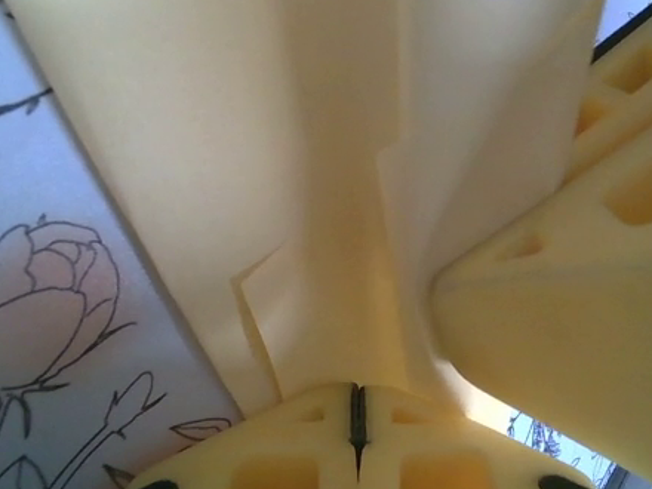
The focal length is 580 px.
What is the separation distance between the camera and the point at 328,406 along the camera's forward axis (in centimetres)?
8.3

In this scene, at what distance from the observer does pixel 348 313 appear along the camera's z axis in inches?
3.57

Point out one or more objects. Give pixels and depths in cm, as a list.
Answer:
- paper plane (311, 71): 7.7 cm

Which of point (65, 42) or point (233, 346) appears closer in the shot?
point (65, 42)

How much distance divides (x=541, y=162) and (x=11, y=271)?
0.198 feet

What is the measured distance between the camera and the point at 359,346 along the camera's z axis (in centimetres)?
9.3

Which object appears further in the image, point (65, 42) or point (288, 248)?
point (288, 248)

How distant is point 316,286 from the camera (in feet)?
0.285

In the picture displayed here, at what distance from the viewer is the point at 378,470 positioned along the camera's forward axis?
0.218 feet

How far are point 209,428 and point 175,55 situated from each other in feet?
0.164

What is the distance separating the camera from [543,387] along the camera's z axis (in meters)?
0.064

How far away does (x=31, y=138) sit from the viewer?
6.2 centimetres

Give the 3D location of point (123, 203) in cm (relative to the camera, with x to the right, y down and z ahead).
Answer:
(-2.4, -0.5, 6.9)

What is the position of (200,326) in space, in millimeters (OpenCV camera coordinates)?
(-17, 11, 78)

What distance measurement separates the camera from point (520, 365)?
2.56 inches

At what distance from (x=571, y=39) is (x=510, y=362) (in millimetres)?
37
